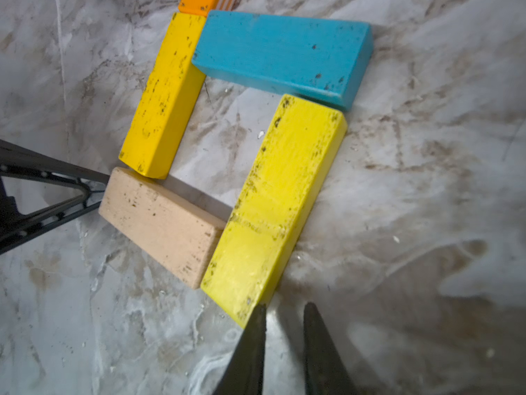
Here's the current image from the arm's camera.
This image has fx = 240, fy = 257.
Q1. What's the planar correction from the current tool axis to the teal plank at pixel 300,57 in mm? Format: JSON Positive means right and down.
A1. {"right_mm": 6, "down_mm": -88}

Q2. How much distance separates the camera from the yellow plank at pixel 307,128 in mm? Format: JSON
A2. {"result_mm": 94}

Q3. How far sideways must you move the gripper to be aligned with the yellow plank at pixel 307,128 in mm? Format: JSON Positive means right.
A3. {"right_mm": 8}

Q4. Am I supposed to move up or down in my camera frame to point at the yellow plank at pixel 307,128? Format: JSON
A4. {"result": "up"}

